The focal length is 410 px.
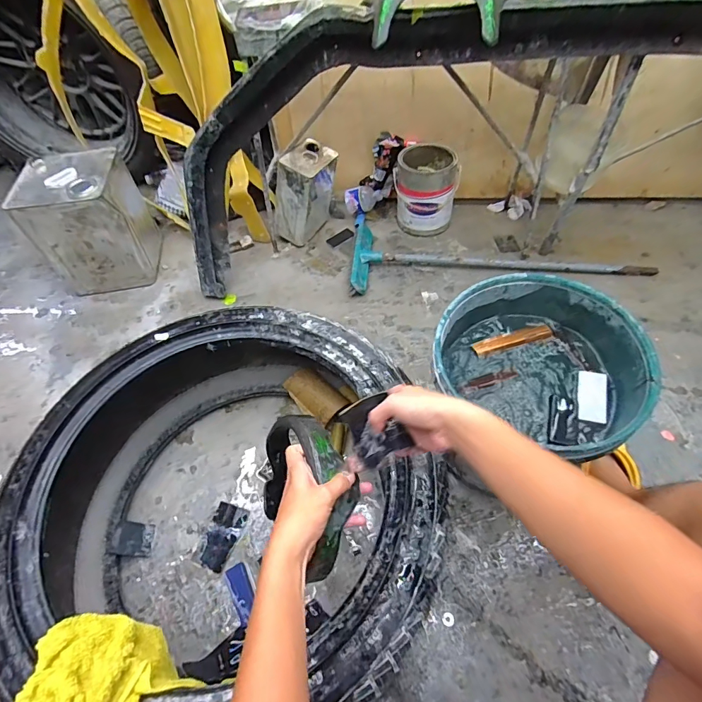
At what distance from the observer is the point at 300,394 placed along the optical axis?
91.2cm

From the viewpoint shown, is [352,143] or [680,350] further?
[352,143]

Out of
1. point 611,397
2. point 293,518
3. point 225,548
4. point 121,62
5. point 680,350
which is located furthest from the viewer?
point 121,62

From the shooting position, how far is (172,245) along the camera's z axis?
1.325 m

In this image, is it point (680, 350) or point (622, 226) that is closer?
point (680, 350)

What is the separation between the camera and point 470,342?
2.470 ft

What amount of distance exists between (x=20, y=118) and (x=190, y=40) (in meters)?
0.775

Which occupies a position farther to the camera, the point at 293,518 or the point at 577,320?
the point at 577,320

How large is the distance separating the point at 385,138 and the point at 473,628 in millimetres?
1208

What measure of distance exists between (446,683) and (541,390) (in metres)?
0.481

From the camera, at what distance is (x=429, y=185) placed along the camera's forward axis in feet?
3.692

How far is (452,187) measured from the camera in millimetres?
1160

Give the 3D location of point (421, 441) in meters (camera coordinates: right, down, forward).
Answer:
(0.078, 0.100, 0.458)

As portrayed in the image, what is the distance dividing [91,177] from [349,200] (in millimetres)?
689

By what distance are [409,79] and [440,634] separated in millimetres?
1269

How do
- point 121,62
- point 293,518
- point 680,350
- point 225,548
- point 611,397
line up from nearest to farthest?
point 293,518
point 611,397
point 225,548
point 680,350
point 121,62

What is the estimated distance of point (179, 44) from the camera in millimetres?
1107

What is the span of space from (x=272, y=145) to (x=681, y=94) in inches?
42.53

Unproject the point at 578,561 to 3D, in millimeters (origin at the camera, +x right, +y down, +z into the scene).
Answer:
(184, 171, 335)

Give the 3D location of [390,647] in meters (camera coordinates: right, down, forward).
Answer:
(0.047, 0.345, 0.483)

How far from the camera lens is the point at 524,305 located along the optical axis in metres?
0.758

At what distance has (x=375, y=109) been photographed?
116.8cm

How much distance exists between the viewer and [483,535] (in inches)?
30.23
